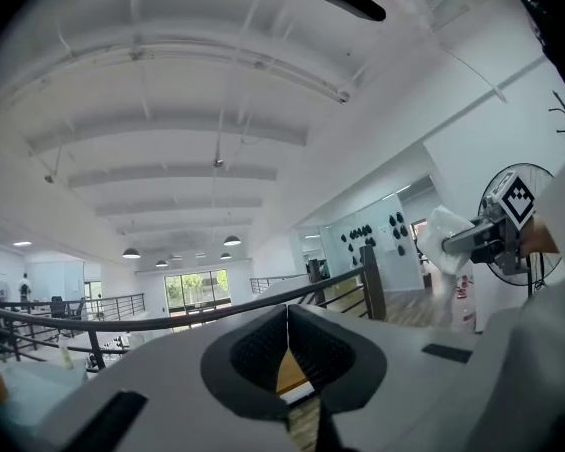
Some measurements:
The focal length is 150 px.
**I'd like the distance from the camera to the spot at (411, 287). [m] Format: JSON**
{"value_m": 2.68}

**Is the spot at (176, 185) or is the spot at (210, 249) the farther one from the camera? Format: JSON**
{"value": "spot at (210, 249)"}

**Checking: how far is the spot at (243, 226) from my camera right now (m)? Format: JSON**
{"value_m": 6.29}

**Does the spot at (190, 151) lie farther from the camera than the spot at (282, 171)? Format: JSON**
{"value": false}

